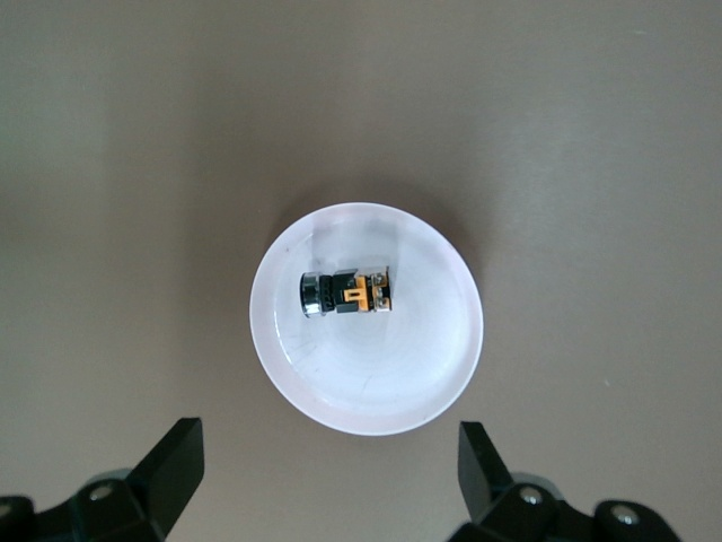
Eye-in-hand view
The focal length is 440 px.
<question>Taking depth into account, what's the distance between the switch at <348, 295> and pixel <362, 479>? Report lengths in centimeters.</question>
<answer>17.9</answer>
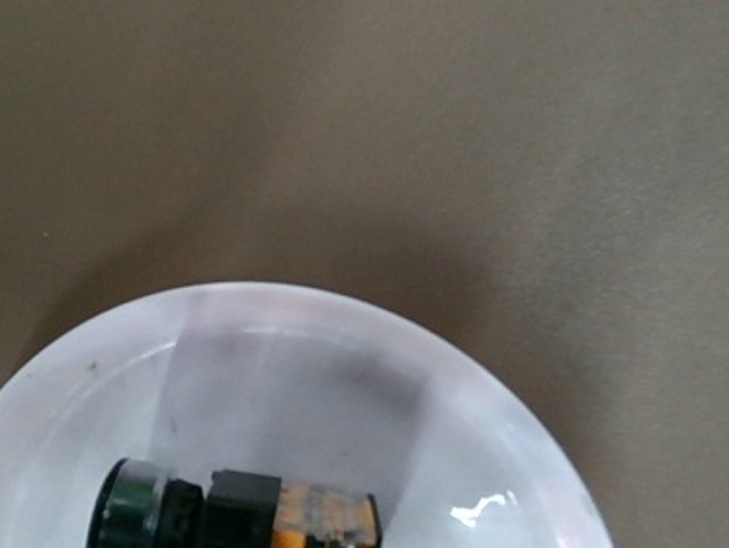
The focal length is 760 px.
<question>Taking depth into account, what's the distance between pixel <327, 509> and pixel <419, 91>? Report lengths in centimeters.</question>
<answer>10.9</answer>
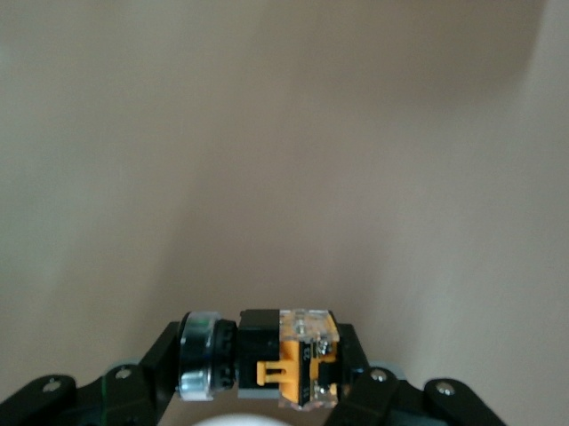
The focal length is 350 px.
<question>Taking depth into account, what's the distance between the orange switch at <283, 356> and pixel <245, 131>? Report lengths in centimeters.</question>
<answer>24.0</answer>
